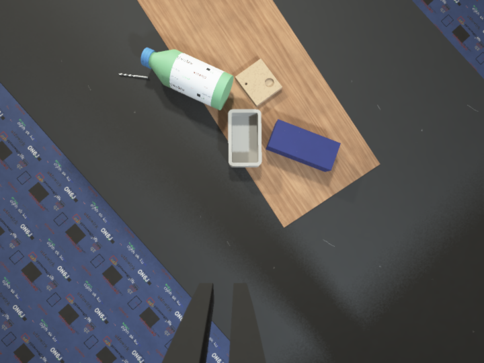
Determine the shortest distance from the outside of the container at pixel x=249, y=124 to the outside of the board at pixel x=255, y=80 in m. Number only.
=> 0.013
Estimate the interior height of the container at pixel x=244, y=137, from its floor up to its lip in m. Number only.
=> 0.022
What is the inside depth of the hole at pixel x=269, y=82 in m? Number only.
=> 0.004
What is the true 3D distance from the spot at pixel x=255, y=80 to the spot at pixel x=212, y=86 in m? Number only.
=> 0.094
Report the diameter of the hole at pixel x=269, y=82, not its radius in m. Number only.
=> 0.017
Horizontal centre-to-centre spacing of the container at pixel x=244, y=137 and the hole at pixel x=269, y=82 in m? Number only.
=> 0.114
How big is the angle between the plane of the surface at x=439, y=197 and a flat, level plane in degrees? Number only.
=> 0
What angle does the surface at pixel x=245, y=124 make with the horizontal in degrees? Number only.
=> 0
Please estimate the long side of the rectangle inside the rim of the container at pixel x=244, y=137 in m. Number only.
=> 0.086
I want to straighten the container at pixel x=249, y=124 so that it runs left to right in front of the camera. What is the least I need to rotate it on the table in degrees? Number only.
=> 90
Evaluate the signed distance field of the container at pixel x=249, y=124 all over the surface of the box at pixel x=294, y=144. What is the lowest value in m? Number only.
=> 0.010
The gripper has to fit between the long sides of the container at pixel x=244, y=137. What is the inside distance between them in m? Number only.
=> 0.046
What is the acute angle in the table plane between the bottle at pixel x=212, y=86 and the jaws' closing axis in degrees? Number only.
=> 24
